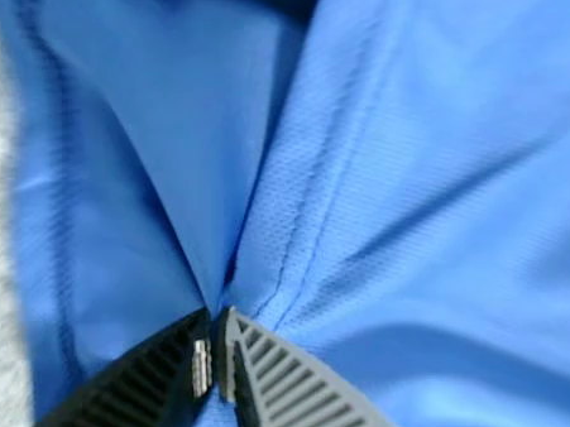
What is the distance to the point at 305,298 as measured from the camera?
147mm

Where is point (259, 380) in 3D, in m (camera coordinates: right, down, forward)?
(-0.005, 0.030, 0.102)

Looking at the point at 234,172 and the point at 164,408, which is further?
the point at 234,172

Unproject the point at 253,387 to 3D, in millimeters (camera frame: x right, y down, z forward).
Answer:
(-6, 31, 101)

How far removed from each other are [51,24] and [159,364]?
75 mm

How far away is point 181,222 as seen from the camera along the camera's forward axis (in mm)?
134

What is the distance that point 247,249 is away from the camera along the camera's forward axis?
13.6 cm

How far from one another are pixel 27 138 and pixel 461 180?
105mm

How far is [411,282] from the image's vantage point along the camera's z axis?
6.04 inches

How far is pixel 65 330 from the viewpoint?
14.9 centimetres

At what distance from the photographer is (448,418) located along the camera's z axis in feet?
0.559

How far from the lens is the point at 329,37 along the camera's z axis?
0.123 metres

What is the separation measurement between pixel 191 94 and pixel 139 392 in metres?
0.066

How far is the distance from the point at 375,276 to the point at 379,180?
0.083 ft

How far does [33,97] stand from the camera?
12.8 centimetres

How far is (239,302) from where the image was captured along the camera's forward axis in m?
0.140

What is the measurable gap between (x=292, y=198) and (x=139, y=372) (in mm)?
53

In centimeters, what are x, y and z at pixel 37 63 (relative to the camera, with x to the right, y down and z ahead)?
(-5.5, -3.3, 12.5)

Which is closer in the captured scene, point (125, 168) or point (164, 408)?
point (164, 408)

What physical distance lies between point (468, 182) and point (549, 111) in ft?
0.080

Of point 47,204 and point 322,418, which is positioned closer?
point 322,418
